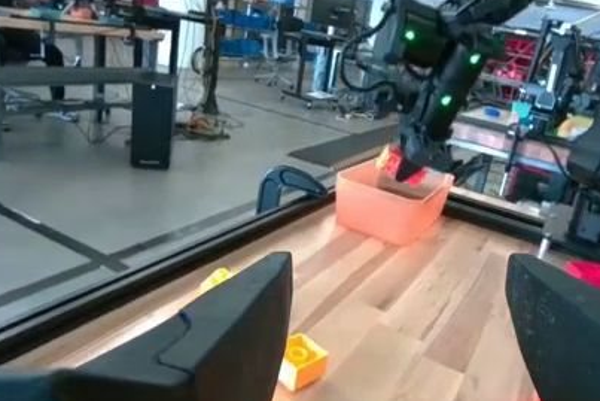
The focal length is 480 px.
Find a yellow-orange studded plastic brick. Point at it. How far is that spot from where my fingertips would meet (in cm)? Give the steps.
Where the fingertips would meet: at (410, 278), depth ≈ 11.0 cm
Yellow-orange studded plastic brick: at (307, 358), depth ≈ 36.2 cm
Forward = object depth - fingertip depth = 36.2 - 11.0 = 25.2 cm
Right of the fingertips ≈ -5.4 cm
Down from the fingertips ≈ 10.4 cm
Straight-line distance = √(forward² + right² + down²) = √(25.2² + (-5.4)² + 10.4²) = 27.8 cm
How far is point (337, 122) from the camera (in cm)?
547.2
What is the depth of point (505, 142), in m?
1.762
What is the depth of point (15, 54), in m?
3.057
